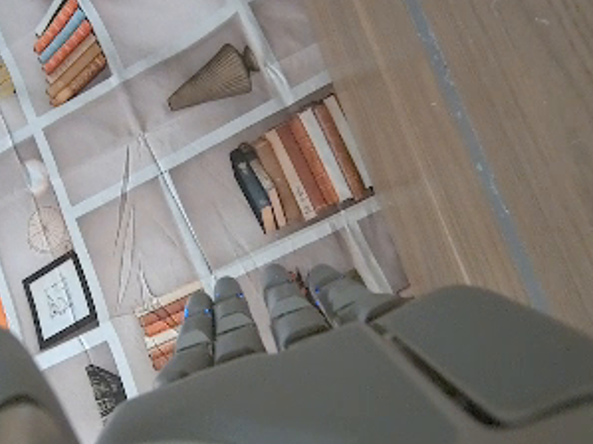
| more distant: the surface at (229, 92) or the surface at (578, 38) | The surface at (229, 92). |
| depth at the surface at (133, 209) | 0.604m. |
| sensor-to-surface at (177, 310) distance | 0.580m. |
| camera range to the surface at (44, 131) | 0.621m. |
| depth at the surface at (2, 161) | 0.611m. |
